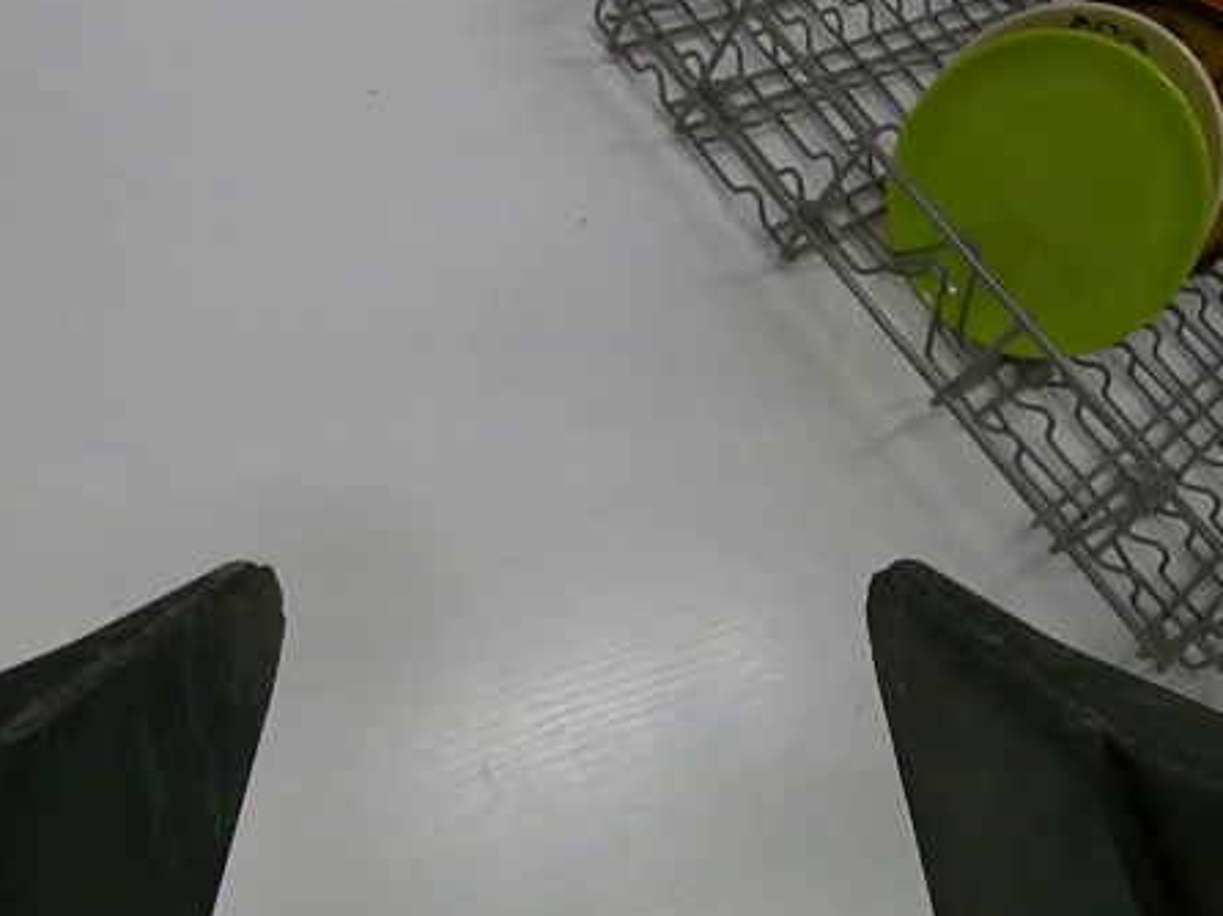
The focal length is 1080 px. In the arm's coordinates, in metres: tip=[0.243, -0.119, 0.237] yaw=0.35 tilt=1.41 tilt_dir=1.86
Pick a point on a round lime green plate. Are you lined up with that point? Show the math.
Round lime green plate: pixel (1051, 146)
Spot straight below the gripper: (360, 848)
Gap right in the picture ≈ 0.262 m
Gap up in the picture ≈ 0.299 m
Picture right, in the arm's axes = (cos(yaw), sin(yaw)) = (cos(0.35), sin(0.35)) = (0.939, 0.343)
Picture up, in the arm's axes = (-sin(yaw), cos(yaw)) = (-0.343, 0.939)
Move = gap right * picture right + gap up * picture up = 0.262 * (0.939, 0.343) + 0.299 * (-0.343, 0.939) = (0.143, 0.371) m
New position = tip + move = (0.243, -0.119) + (0.143, 0.371) = (0.386, 0.252) m
Length of the move = sqrt(0.143^2 + 0.371^2) = 0.398 m
Lined up (within 0.02 m)? 0.398 >= 0.02, so no
